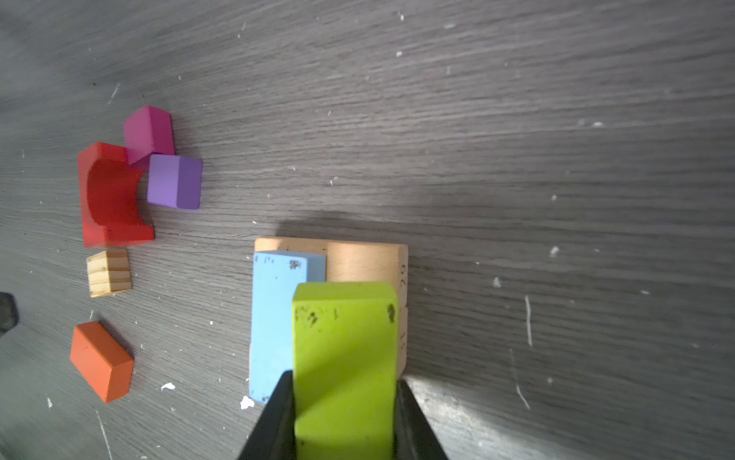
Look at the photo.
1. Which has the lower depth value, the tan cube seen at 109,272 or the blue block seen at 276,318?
the blue block
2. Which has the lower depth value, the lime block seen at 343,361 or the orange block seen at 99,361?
the lime block
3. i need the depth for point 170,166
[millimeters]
Its depth is about 164mm.
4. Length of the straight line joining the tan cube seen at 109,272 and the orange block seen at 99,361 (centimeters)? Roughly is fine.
Around 6cm.
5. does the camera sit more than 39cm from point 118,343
No
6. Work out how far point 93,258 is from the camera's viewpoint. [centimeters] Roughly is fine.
Depth: 20cm.
